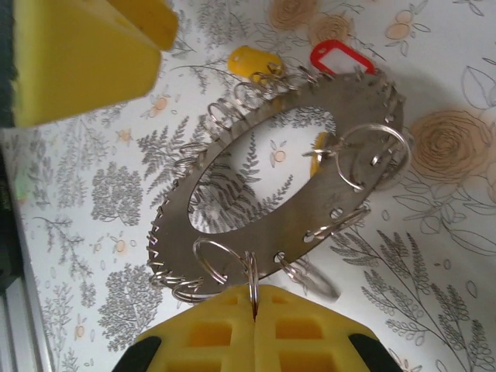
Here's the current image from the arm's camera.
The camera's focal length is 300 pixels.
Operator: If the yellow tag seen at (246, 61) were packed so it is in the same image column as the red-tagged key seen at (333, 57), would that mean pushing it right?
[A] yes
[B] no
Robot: A
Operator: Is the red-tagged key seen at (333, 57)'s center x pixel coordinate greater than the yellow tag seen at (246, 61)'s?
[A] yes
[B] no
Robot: A
